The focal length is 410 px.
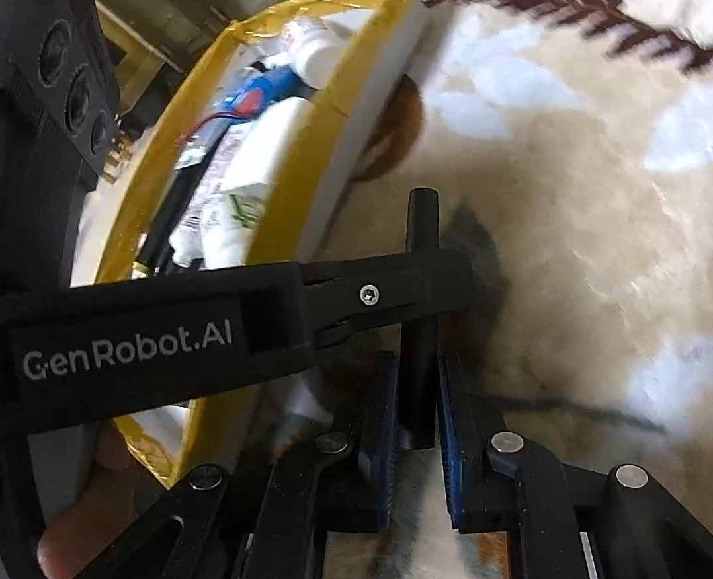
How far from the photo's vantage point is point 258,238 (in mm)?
159

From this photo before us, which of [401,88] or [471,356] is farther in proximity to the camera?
[401,88]

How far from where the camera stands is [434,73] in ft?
0.616

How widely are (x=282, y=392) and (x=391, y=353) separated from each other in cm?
7.8

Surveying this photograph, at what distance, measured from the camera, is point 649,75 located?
0.381ft

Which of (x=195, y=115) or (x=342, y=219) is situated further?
(x=195, y=115)

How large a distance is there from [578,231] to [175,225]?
0.244 meters

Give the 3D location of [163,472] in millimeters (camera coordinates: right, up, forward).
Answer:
(-93, -85, 163)

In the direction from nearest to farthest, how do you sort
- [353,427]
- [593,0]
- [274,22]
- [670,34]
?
[353,427] → [670,34] → [593,0] → [274,22]

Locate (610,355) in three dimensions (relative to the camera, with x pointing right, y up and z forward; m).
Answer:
(0.073, -0.020, 0.101)

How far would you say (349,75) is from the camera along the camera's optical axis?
17.1cm

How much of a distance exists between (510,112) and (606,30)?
68 mm

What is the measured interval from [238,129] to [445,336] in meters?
0.194

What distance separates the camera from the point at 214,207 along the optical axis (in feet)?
0.642

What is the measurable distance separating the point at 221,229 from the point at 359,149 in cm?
7.6

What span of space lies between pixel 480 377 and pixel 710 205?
9.6 centimetres

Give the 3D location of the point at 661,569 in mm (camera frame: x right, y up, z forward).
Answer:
(45, -45, 38)

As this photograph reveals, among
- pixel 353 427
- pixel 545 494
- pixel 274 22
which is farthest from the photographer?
pixel 274 22

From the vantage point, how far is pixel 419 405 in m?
0.114

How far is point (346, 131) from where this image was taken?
0.179m

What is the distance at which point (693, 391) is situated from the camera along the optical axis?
0.267 feet

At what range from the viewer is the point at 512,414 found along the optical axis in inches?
4.49

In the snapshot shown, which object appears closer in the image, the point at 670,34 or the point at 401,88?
the point at 670,34
